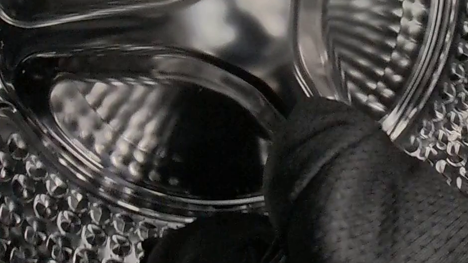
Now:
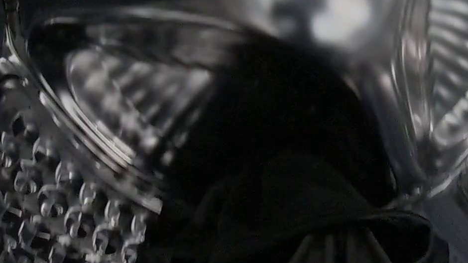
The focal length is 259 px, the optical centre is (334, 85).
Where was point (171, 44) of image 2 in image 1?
[130, 68]
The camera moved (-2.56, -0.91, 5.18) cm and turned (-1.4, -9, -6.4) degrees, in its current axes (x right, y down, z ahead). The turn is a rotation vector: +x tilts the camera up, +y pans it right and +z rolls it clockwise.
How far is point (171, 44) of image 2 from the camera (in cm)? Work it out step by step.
In image 1: (130, 68)
Lens distortion: too large to triangulate
Depth ≈ 15.2 cm
